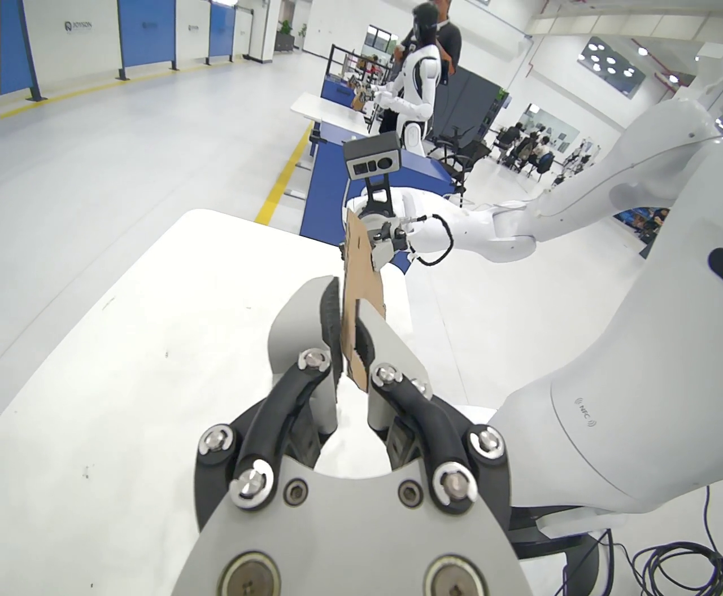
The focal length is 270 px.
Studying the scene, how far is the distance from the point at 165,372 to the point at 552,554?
1032 mm

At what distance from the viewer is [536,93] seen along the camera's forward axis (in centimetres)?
544.9

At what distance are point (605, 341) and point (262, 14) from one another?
25.949 ft

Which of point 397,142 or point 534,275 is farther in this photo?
point 534,275

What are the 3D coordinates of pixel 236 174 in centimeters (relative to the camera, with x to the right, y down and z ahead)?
(-104.8, -119.3, 241.9)

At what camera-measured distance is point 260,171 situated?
2.59 meters

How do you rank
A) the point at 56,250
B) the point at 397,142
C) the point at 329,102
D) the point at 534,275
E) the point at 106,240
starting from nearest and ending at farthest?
the point at 397,142 < the point at 56,250 < the point at 106,240 < the point at 329,102 < the point at 534,275

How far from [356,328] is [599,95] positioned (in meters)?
8.32

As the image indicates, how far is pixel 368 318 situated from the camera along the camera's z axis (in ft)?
0.39

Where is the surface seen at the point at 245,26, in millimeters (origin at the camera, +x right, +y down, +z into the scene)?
(-2196, -5731, 5144)

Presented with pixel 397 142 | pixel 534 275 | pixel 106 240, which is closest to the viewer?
pixel 397 142

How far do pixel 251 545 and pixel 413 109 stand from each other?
250.3cm

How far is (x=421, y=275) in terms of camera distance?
2298 mm

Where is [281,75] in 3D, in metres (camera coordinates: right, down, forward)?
(-1.439, -4.683, 5.297)

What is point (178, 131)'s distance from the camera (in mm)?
2685

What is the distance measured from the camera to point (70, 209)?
4.963 feet

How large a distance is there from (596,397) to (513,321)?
219.0 centimetres

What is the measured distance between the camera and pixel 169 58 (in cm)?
383.3

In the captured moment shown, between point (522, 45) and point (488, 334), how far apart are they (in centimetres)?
692.5

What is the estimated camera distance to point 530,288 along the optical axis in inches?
109.99

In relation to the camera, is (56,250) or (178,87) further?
(178,87)

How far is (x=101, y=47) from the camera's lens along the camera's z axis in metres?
2.78
